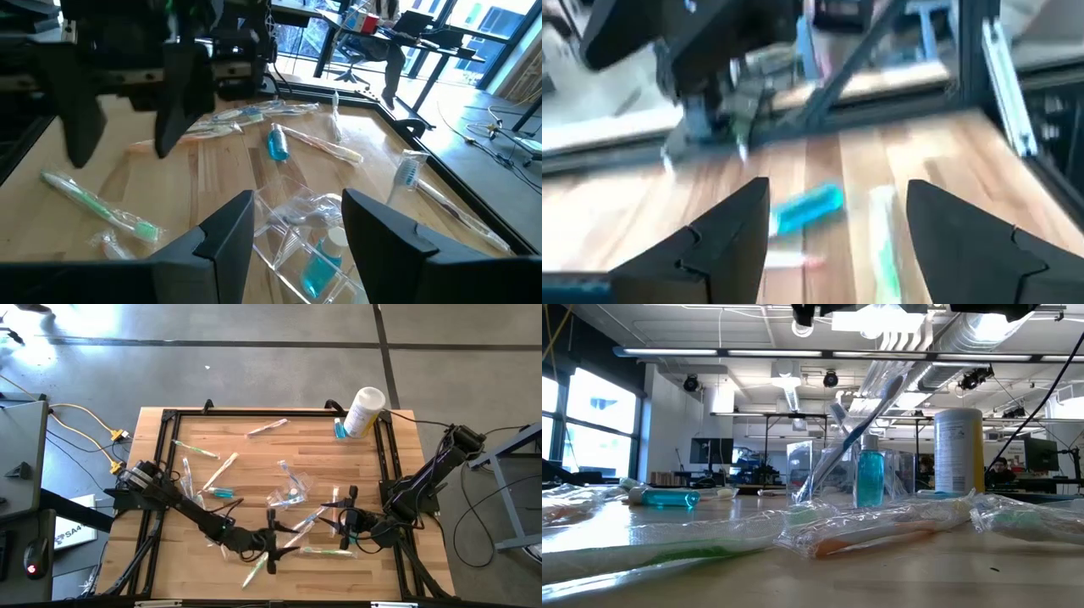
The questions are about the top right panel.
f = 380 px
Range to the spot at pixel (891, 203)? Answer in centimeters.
Approx. 37.2 cm.
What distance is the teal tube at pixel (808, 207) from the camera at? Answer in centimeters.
Approx. 36.9 cm.
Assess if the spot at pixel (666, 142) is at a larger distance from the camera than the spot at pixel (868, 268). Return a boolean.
True
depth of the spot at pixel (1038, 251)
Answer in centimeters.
Approx. 6.6 cm.
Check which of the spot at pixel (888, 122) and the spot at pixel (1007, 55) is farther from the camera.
The spot at pixel (888, 122).
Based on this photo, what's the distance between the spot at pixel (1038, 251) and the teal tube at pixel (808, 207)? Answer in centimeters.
Approx. 30.8 cm.
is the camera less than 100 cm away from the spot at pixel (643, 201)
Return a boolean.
True
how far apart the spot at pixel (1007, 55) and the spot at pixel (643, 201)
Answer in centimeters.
Approx. 45.2 cm.
